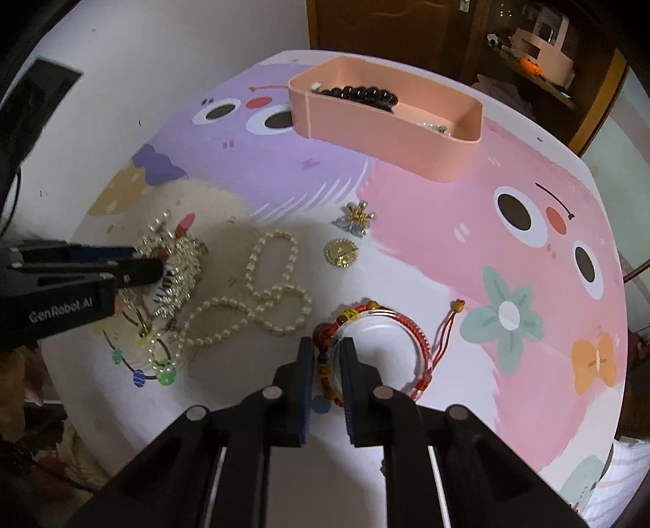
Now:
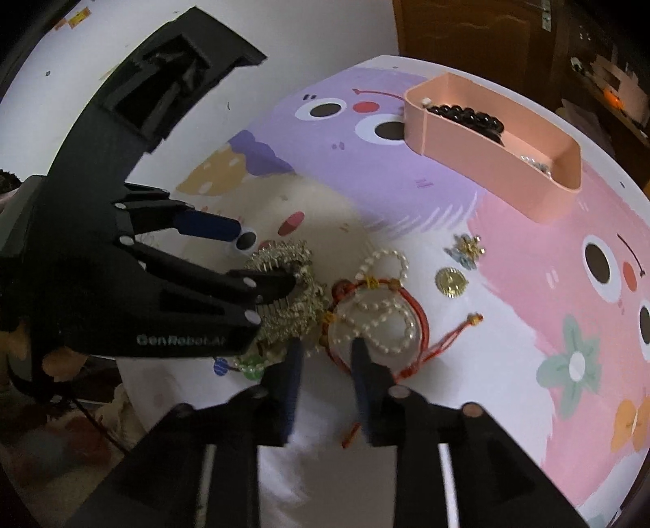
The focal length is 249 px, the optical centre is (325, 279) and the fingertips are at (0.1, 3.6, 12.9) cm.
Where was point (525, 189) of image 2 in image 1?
[420, 152]
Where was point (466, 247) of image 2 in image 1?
[353, 215]
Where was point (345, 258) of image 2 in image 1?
[235, 250]
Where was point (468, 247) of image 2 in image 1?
[355, 215]
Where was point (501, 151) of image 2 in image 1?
[390, 119]
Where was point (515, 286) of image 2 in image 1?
[417, 245]
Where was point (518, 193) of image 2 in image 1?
[413, 156]
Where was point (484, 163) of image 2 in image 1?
[374, 133]
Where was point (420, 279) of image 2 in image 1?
[309, 255]
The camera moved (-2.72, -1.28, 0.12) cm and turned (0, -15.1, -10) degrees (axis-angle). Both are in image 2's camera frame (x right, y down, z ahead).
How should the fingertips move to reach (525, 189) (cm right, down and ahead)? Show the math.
In image 1: (420, 152)
Lens distortion: too large to triangulate
Depth ≈ 13.6 cm
Right of the camera ≈ 15.3 cm
Down from the camera ≈ -6.9 cm
Offset = (right, down, depth) - fingertips = (15.3, -6.9, 13.6) - (0.1, 3.6, 12.9) = (15.2, -10.5, 0.7) cm
Between the fingers? no
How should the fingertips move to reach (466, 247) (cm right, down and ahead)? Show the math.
In image 1: (353, 215)
Lens distortion: too large to triangulate
Depth ≈ 14.1 cm
Right of the camera ≈ 9.1 cm
Down from the camera ≈ -2.1 cm
Offset = (right, down, depth) - fingertips = (9.1, -2.1, 14.1) - (0.1, 3.6, 12.9) = (9.0, -5.7, 1.2) cm
Between the fingers? no
